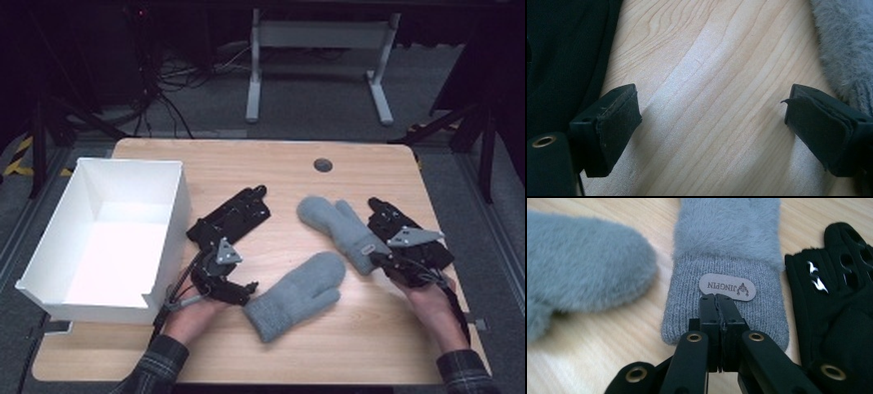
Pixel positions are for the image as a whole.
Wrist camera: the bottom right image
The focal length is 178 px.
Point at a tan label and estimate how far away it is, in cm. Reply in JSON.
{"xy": [727, 287], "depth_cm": 11.7}
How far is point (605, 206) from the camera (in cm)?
18.5
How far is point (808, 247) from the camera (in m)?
0.18
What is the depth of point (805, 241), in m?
0.18
